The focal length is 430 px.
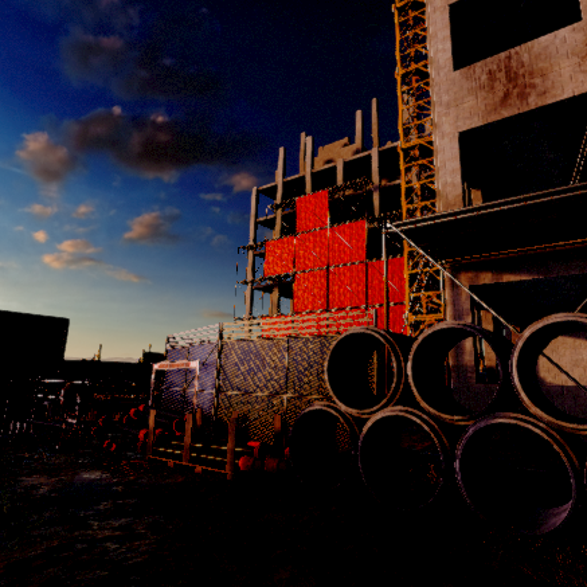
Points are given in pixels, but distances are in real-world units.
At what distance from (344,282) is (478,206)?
31530 mm

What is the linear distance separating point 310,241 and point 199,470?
3546 centimetres

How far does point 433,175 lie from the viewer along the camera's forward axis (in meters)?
37.5

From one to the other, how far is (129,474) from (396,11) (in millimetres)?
29787

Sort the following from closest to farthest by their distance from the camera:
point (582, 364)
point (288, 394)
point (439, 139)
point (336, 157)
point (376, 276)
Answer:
point (288, 394), point (439, 139), point (582, 364), point (376, 276), point (336, 157)

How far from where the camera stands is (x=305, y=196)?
42970 mm

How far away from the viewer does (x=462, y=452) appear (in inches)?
191

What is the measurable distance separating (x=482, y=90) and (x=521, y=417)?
8997mm

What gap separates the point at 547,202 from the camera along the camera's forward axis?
6.72 meters

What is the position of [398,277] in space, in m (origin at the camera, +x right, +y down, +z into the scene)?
(8.62, -1.35, 35.18)

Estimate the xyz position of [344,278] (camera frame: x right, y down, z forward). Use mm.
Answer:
(4576, -1349, 38409)

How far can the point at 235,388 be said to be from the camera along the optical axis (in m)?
9.43

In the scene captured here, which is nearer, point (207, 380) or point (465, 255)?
point (465, 255)

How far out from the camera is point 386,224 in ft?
25.7

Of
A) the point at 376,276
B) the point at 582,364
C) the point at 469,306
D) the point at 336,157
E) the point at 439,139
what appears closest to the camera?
the point at 469,306

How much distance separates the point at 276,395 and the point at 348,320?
7.09 ft

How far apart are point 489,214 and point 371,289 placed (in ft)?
96.7

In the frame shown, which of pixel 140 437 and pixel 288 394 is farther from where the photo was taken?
pixel 140 437

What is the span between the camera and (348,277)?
3818 centimetres

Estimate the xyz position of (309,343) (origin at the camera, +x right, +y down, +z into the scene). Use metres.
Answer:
(0.32, 0.96, 8.43)

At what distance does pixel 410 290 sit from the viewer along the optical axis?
22.7 meters

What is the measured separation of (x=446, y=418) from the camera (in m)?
5.19

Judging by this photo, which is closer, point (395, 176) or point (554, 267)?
point (554, 267)
